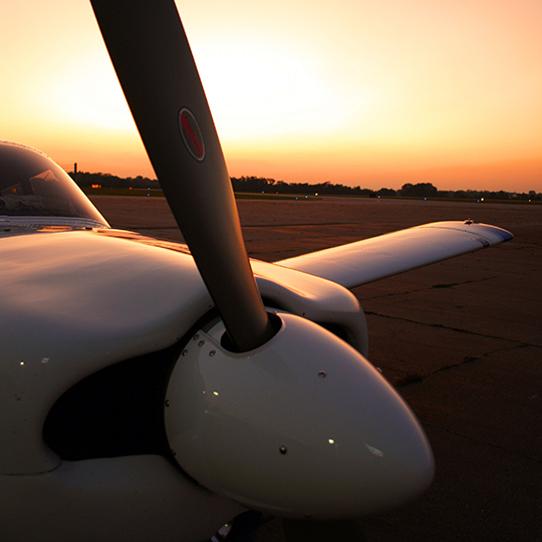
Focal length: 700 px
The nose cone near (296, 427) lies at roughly 89 centimeters from the camera.
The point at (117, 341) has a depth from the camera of 94 centimeters.
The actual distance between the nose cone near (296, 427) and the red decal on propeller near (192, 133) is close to 39 centimeters.
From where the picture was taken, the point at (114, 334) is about 94 centimeters away.
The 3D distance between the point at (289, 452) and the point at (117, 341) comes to 27 centimeters.
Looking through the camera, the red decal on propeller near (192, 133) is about 88 centimeters away.
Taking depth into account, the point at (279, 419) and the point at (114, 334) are 25 centimeters apart.
